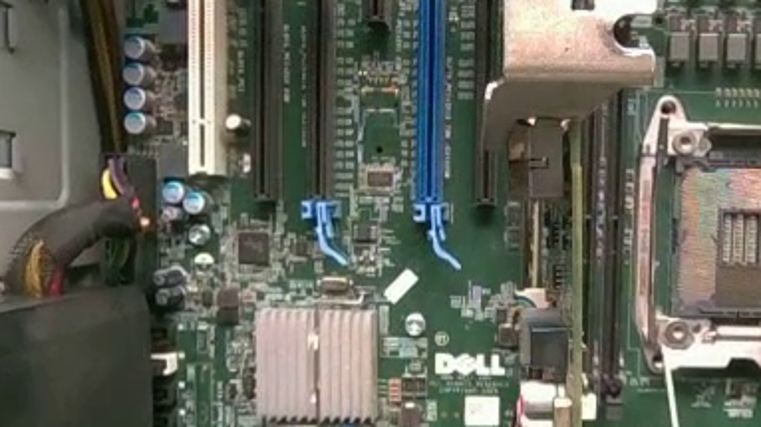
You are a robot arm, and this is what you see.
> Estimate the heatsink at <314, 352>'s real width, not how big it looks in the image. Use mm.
About 45 millimeters across.
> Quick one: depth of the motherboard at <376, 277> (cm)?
Approximately 29.5 centimeters.
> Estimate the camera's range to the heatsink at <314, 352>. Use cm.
29.3 centimeters.
